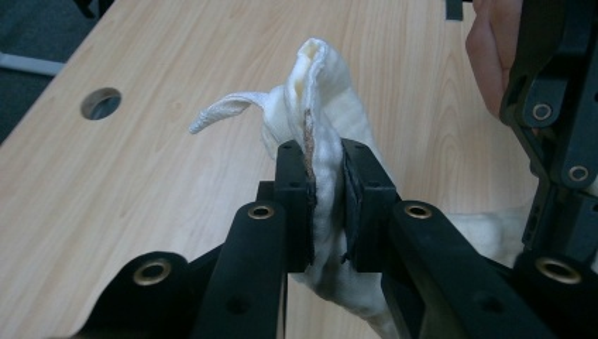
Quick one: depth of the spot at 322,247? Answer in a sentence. The camera is 9.8 centimetres from the spot at 322,247.
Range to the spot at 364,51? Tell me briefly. About 37.3 centimetres from the camera.
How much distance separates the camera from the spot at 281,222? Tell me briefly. Around 7.1 centimetres.
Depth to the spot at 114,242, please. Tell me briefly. 28.6 centimetres.
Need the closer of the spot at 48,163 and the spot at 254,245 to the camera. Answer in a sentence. The spot at 254,245 is closest.
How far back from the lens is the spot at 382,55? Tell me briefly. Approximately 36.7 centimetres.
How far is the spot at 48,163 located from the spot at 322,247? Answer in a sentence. I get 36.8 centimetres.
